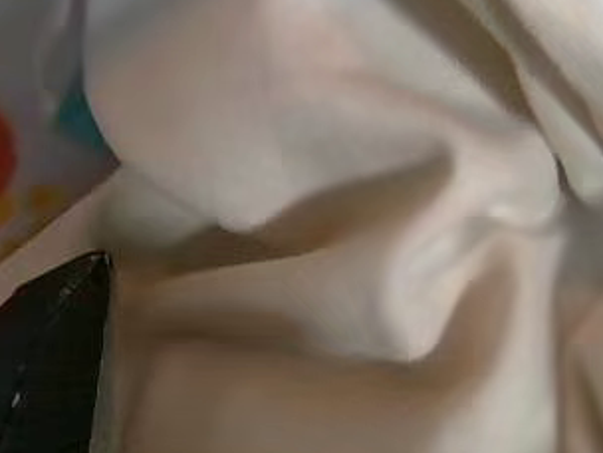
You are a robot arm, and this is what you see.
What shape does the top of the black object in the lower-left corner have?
Its top edge slopes up to a pointed corner on the right.

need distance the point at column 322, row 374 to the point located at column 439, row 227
around 2.0 cm

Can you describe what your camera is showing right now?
A close-up of rumpled, pale cream cloth with soft folds, with a black object at the lower left and a patch of colorful spots at the left edge.

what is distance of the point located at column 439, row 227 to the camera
around 8.7 cm

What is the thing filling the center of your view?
Wrinkled, light-colored fabric

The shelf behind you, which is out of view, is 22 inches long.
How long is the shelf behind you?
22 inches

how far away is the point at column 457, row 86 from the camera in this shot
around 8.0 cm

